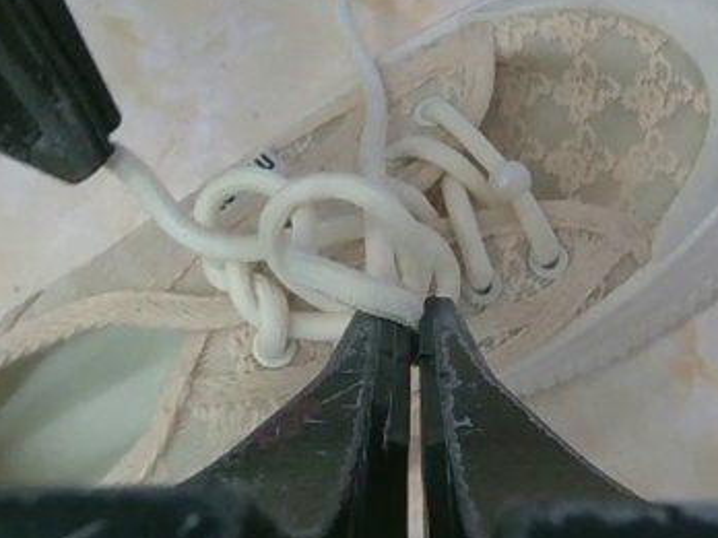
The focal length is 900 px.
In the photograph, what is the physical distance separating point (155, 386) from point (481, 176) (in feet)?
0.301

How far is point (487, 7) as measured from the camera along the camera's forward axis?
221 millimetres

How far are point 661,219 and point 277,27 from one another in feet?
0.486

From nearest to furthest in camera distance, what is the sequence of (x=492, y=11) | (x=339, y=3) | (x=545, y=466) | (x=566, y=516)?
(x=566, y=516), (x=545, y=466), (x=492, y=11), (x=339, y=3)

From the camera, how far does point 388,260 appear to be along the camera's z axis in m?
0.181

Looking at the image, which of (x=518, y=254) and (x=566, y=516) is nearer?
(x=566, y=516)

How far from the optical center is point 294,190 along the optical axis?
0.582 ft

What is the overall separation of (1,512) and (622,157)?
19.5cm

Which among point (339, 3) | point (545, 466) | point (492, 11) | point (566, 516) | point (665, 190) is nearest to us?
point (566, 516)

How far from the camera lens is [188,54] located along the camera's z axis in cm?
29.4

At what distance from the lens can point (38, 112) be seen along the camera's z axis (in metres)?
0.160

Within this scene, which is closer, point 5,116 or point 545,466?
point 545,466

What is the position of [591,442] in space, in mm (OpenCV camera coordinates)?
(61, 45, 234)

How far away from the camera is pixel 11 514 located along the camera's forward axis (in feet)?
0.116

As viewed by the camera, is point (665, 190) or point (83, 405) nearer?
point (665, 190)

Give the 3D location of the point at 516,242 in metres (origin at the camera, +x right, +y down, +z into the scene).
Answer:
(0.036, -0.006, 0.199)

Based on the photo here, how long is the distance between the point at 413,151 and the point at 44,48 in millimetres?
84

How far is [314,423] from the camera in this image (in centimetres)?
9.3

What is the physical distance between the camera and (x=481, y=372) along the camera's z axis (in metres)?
0.108

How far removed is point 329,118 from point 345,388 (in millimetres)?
129

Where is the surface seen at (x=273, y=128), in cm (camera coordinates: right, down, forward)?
(-2.6, -4.4, 27.9)

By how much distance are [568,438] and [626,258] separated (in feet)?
0.198

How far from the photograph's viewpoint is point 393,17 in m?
0.280
